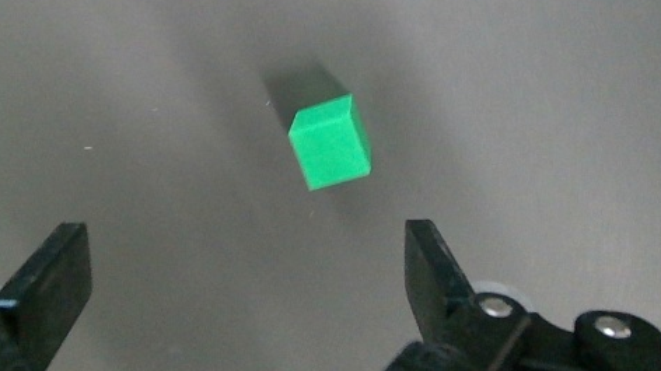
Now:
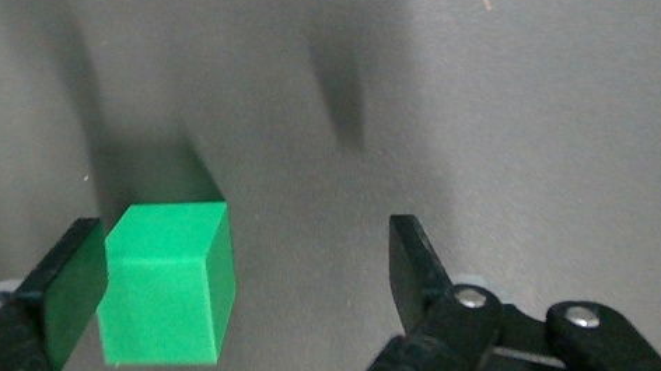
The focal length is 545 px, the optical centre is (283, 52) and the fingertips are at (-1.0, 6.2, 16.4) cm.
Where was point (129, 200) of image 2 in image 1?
[295, 108]
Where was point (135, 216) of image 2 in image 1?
[302, 113]
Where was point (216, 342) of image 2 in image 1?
[367, 161]
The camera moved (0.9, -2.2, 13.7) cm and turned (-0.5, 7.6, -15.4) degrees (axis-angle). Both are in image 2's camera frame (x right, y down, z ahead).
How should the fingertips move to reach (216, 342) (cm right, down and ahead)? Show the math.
Match in image 1: (367, 161)
Lens distortion: small
Without the rotation = (367, 161) rotated by (0.5, -7.6, 15.4) degrees = (264, 164)
Shift in y = 164 − 342 = -178 px
Pixels from centre = 164 − 52 = 112 px
Depth = (focal length × move down − pixels from centre × move ahead) / shift = (545 × (-2.2) − 112 × 13.7) / (-178) = (-1199 − 1534.4) / (-178) = -2733.4 / (-178) = 15.4 cm
Right of the camera = (x − centre x) × depth / focal length = (216 − 283) × 15.4 / 545 = -1.9 cm
Down from the camera = (y − centre y) × depth / focal length = (342 − 52) × 15.4 / 545 = 8.2 cm
Offset = (right, down, depth) − fingertips = (-1.9, 8.2, 15.4) − (-1.0, 6.2, 16.4) = (-0.9, 2.0, -1.0) cm
Is that point where the fingertips would close? no
